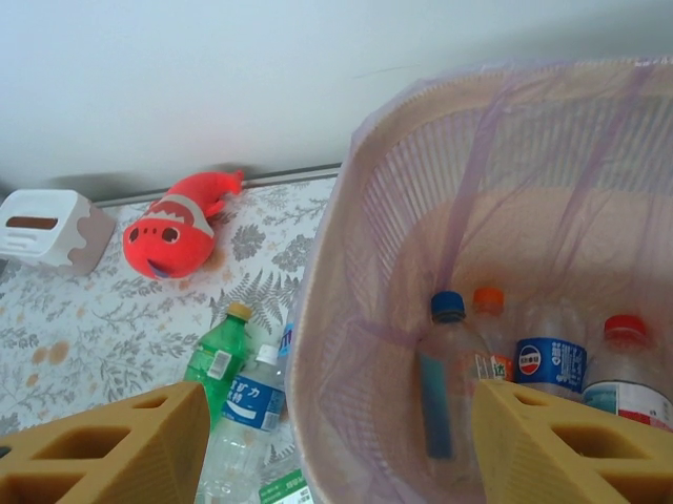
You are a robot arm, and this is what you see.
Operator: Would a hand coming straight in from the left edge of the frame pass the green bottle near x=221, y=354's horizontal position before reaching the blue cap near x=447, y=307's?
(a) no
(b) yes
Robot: b
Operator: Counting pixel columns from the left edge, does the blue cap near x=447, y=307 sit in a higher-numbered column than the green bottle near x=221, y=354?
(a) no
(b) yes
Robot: b
